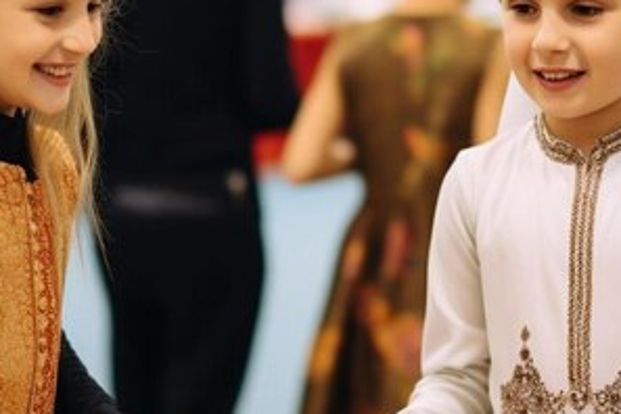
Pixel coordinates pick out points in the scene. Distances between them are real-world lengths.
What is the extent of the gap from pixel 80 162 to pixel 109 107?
1680mm

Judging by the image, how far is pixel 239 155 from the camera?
394 centimetres

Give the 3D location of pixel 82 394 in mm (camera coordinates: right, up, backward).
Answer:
(-282, -231, -2173)

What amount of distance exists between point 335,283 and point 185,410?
1.45 feet

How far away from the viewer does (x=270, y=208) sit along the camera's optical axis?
35.4 feet

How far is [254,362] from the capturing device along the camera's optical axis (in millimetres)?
6605

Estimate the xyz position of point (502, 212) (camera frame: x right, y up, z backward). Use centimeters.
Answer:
(23, -1, -211)

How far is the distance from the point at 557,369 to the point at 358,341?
6.12ft

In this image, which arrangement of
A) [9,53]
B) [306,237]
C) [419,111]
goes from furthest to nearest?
1. [306,237]
2. [419,111]
3. [9,53]

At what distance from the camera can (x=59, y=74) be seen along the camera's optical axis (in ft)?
6.52

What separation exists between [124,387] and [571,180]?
2.19 meters

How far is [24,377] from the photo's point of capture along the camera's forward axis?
201cm

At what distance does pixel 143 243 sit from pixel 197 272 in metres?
0.14

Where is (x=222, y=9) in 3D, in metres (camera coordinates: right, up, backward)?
(-0.19, 0.43, -3.83)

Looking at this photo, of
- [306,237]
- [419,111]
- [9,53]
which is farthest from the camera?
[306,237]

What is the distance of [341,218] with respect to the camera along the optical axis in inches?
412

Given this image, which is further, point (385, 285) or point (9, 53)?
point (385, 285)

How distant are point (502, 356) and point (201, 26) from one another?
74.0 inches

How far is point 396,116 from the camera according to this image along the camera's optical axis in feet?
12.6

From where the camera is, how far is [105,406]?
2.16 meters

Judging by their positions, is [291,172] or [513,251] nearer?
[513,251]

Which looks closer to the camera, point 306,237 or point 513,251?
point 513,251

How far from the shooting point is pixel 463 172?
217 cm
